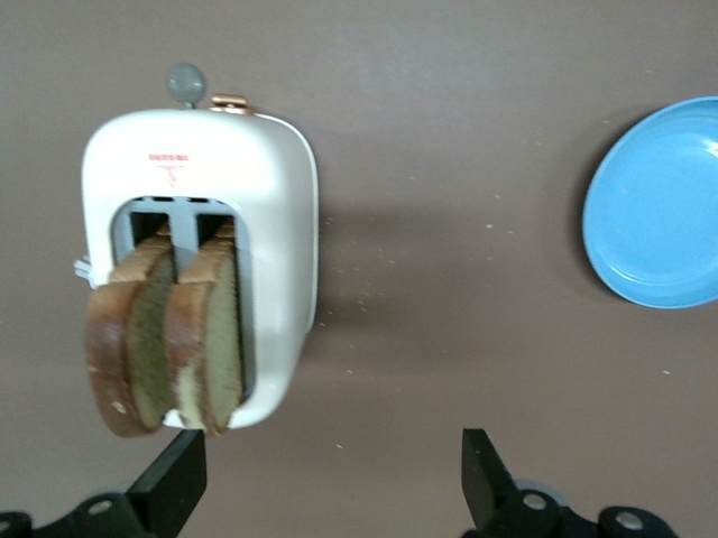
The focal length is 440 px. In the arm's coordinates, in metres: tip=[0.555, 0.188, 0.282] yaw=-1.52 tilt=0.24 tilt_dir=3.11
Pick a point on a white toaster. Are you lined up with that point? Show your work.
White toaster: pixel (268, 167)
Spot straight below the gripper: (357, 243)
Error right in the image ~ -0.047 m
Error up in the image ~ 0.088 m
Image right, in the arm's axes = (cos(yaw), sin(yaw)) = (cos(-1.52), sin(-1.52)) = (0.051, -0.999)
Image up, in the arm's axes = (-sin(yaw), cos(yaw)) = (0.999, 0.051)
Move = error right * image right + error up * image up = -0.047 * (0.051, -0.999) + 0.088 * (0.999, 0.051) = (0.086, 0.051) m
New position = tip + move = (0.555, 0.188) + (0.086, 0.051) = (0.641, 0.239) m
Distance to move = sqrt(0.086**2 + 0.051**2) = 0.100 m
Lined up (within 0.02 m)? 0.100 >= 0.02, so no
